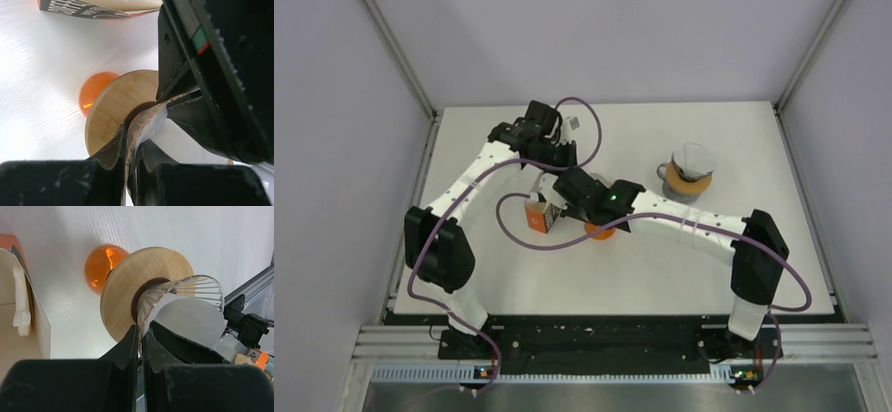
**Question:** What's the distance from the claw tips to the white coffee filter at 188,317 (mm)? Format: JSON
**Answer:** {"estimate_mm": 57}

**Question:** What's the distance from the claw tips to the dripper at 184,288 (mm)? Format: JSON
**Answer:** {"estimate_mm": 60}

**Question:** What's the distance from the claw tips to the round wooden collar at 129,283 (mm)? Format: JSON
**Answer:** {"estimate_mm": 45}

